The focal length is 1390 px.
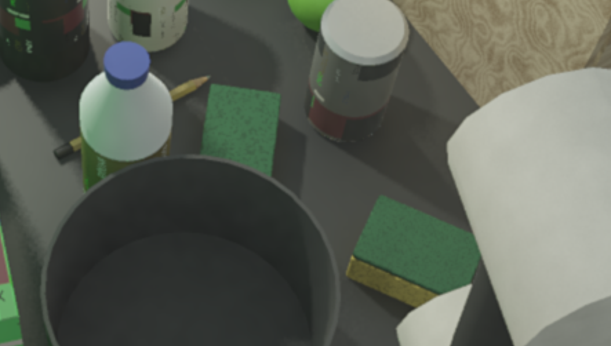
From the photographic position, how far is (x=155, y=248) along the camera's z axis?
1.060 meters

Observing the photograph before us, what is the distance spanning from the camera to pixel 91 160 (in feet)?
3.234

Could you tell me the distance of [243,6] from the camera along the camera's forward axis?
3.886ft

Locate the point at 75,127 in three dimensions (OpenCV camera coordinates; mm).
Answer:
(-185, -36, 1108)

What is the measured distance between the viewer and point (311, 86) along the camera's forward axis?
1.099 meters

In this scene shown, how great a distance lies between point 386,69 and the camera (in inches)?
41.01

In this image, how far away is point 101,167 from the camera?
98.3cm

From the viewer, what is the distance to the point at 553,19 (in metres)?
1.012

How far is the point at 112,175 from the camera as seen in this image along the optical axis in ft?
3.153

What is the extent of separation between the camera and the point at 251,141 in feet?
3.542
